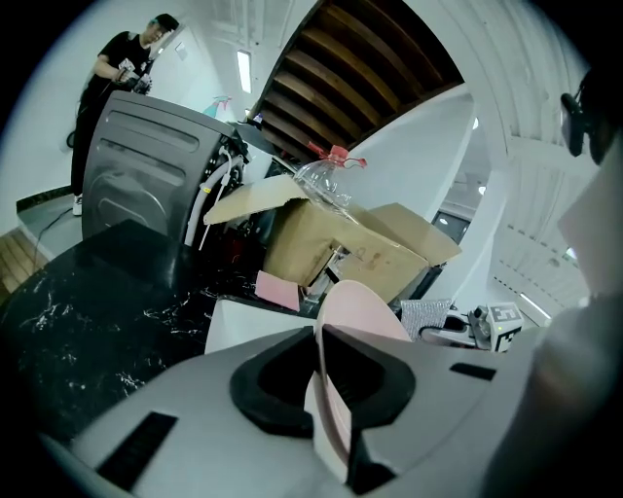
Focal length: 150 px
Estimate the extra distance from the camera to the point at [285, 121] compared with the point at [195, 229].
1. 2.154 m
2. 1.126 m
2
Is the point at [401, 160] nearer the camera than the point at [249, 347], or is it the reverse?
1. the point at [249, 347]
2. the point at [401, 160]
1
What's the camera's distance to the point at [389, 126]?
1. 3.767 m
2. 2.183 m
3. 1.265 m
3
what is distance of the point at [218, 316] to the camera
1. 0.106 m
2. 0.218 m
3. 0.152 m
2
